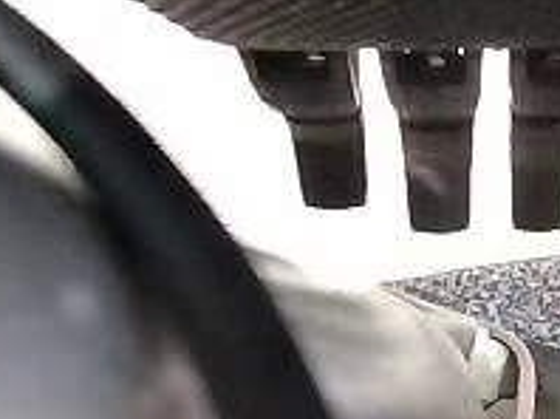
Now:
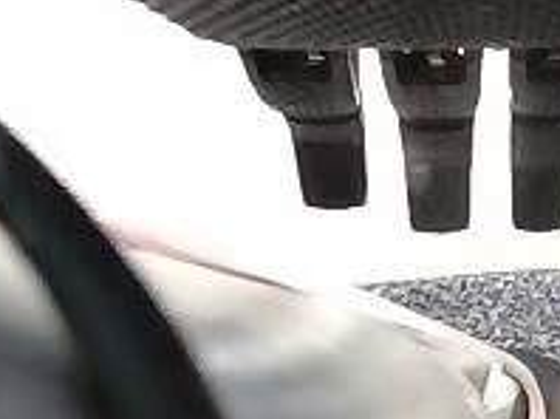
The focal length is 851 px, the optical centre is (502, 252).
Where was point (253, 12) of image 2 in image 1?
on the gripper
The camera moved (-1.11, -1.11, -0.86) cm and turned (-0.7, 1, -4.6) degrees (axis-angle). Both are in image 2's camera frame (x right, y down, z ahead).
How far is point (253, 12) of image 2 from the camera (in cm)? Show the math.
In image 1: it moves with the camera, so can't triangulate
Depth by eye ≈ 8.0 cm
